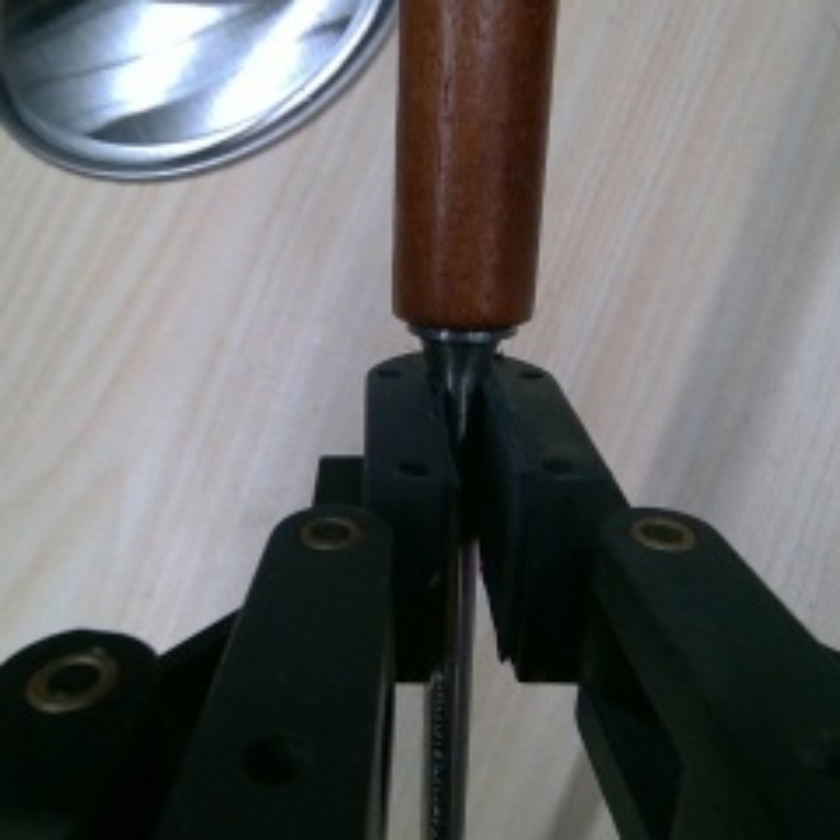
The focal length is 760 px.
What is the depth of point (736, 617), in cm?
6.3
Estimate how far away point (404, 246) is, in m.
0.096
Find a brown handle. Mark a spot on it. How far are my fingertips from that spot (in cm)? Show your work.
Where the fingertips would meet: pixel (470, 433), depth: about 11.2 cm
Brown handle: pixel (477, 43), depth: about 8.7 cm
Ahead = object depth - fingertip depth = 8.7 - 11.2 = -2.5 cm
Right of the fingertips: about -0.1 cm
Down from the fingertips: about -4.5 cm
Distance = sqrt(ahead^2 + right^2 + down^2) = sqrt((-2.5)^2 + (-0.1)^2 + (-4.5)^2) = 5.1 cm
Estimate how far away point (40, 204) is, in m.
0.226
